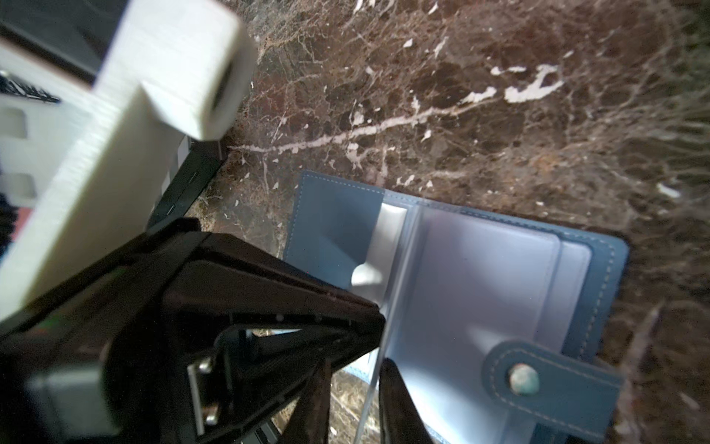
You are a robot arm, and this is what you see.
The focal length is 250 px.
The 3D distance between pixel (290, 179) and the slate-blue card holder at (603, 276) comes to 0.198m.
The 3D distance between pixel (383, 219) and pixel (558, 104) comes to 0.091m.
The 3D distance between pixel (435, 128) and pixel (381, 272) comes to 0.081m.
The 3D distance between pixel (407, 155) and pixel (433, 40) comes to 0.064m.
From the camera's viewpoint, the closer of pixel (383, 219) and the slate-blue card holder at (603, 276) is the slate-blue card holder at (603, 276).
The estimated depth of pixel (558, 104) from the camera is 0.106m.
Depth comparison of pixel (290, 179) and pixel (435, 128): the farther is pixel (290, 179).
